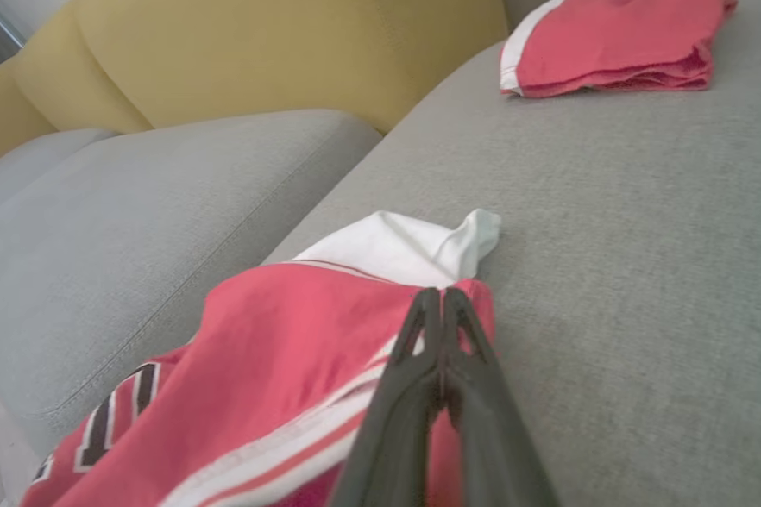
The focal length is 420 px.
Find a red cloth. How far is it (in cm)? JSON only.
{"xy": [621, 38], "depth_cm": 28.9}
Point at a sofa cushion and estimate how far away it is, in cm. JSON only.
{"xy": [736, 271], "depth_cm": 17.3}
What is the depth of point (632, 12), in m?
0.297
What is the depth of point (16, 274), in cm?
56.9
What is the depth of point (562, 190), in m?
0.241
